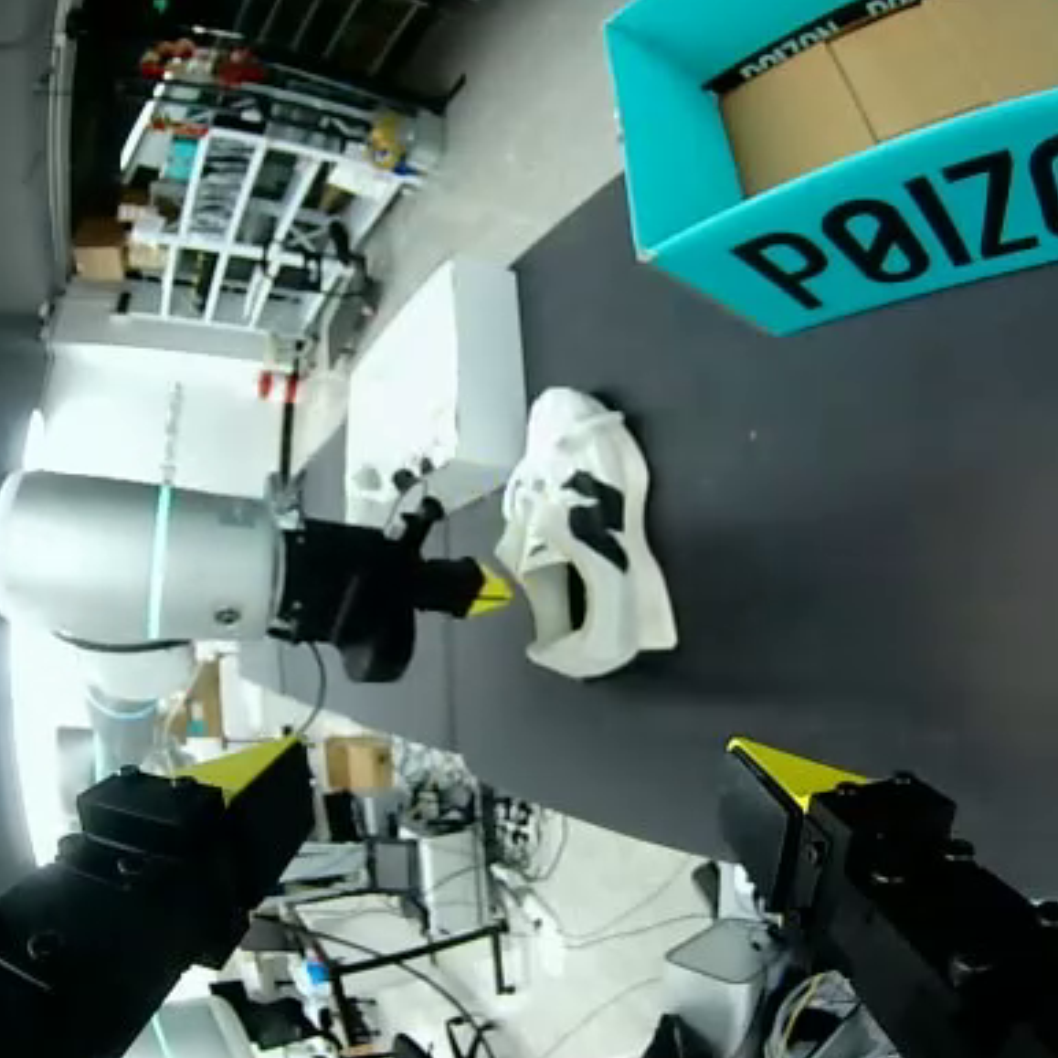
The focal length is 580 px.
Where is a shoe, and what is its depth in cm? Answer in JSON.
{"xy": [579, 486], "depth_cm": 50.3}
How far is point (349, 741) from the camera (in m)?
3.002
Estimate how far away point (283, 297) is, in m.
4.956
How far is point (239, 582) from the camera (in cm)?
31.9
